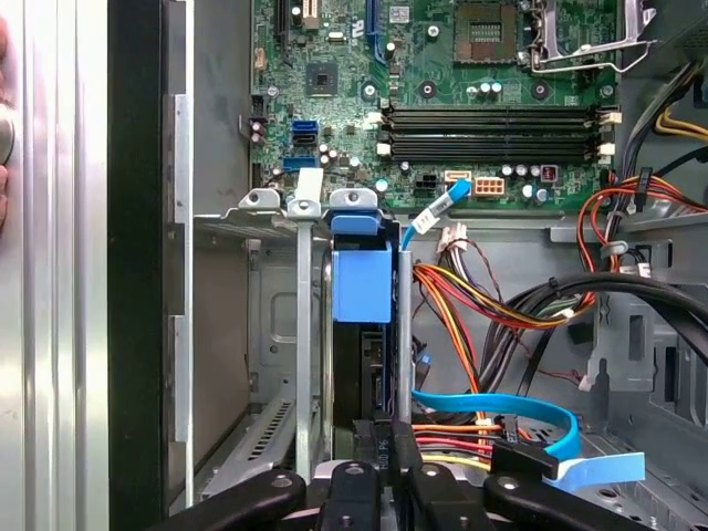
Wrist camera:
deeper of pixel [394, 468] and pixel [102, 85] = pixel [102, 85]
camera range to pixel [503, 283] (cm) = 31.1
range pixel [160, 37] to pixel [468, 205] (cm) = 21.5
